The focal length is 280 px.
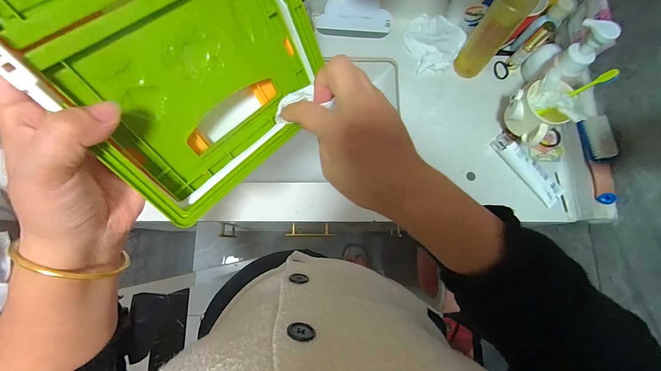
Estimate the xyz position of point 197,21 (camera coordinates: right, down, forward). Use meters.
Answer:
(-0.091, -0.113, 0.193)

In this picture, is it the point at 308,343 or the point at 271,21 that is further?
the point at 271,21

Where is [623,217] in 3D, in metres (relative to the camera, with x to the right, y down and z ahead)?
(0.533, 0.059, 0.513)

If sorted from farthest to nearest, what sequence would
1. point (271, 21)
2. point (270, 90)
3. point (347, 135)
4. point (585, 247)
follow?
point (585, 247) → point (270, 90) → point (271, 21) → point (347, 135)

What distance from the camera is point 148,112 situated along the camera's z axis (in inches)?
7.51

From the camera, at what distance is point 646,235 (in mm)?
476

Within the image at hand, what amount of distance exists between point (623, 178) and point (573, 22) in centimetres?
32.5

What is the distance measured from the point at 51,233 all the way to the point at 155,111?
93 millimetres

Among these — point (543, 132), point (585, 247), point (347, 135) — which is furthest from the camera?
point (585, 247)

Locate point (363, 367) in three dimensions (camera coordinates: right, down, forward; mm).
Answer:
(21, 117, 181)

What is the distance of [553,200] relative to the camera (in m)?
0.576

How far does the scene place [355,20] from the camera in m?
0.639

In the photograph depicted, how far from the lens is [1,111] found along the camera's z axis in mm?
157

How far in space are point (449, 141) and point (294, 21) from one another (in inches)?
19.41

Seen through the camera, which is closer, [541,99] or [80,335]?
[80,335]

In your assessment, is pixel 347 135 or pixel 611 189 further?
pixel 611 189

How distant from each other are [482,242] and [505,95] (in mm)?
553

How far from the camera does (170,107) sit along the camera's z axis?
0.197 m

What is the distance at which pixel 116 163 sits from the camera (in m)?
0.170

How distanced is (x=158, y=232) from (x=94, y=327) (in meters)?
0.930

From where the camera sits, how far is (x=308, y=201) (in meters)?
0.557

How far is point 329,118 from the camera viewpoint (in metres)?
0.201

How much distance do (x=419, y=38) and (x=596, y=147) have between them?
1.367 feet
